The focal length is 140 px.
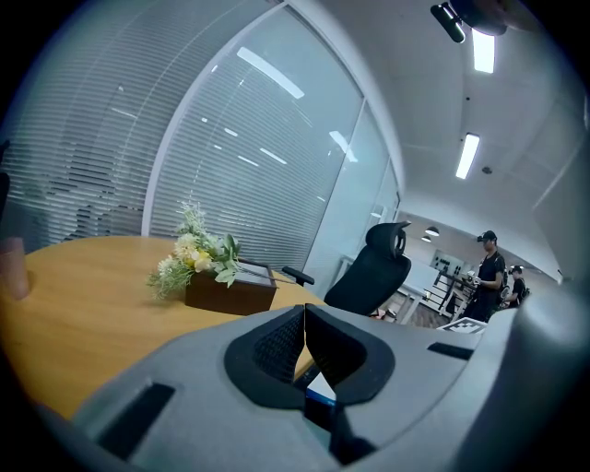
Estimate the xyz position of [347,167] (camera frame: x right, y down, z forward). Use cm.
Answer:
(42.7, -59.3, 110.6)

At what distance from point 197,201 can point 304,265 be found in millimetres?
918

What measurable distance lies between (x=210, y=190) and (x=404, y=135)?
9.979 ft

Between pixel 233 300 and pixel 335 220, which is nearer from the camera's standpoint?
pixel 233 300

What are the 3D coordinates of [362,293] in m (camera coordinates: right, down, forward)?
(0.265, 0.240, 0.517)

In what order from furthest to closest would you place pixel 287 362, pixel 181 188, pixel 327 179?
pixel 327 179 → pixel 181 188 → pixel 287 362

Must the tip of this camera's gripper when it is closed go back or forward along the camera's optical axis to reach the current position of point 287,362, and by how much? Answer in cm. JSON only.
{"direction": "back", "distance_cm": 3.6}

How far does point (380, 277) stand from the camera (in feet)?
1.537

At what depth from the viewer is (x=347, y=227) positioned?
1.459 m

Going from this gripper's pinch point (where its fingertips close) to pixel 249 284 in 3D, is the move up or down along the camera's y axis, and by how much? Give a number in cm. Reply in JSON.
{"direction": "down", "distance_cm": 5.4}

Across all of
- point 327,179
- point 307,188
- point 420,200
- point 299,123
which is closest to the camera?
point 299,123

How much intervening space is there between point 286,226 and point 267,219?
0.489 ft

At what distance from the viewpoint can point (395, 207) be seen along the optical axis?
9.573 ft

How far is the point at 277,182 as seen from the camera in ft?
2.465

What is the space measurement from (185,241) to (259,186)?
0.536m

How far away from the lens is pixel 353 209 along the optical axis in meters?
1.429

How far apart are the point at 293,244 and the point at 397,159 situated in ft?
7.977

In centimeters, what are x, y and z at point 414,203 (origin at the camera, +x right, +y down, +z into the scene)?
(284.6, -78.4, 278.1)

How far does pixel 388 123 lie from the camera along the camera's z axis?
139.3cm

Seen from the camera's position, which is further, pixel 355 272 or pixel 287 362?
pixel 355 272

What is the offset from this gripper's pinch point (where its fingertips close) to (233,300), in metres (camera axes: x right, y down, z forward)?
(-0.152, 0.095, 0.170)

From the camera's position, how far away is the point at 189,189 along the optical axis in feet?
1.592

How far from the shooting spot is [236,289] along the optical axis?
276 mm

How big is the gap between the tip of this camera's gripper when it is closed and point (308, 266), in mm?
1135

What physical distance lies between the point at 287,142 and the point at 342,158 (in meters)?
0.559

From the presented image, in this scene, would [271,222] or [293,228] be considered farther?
[293,228]

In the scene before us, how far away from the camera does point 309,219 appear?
102.6 cm
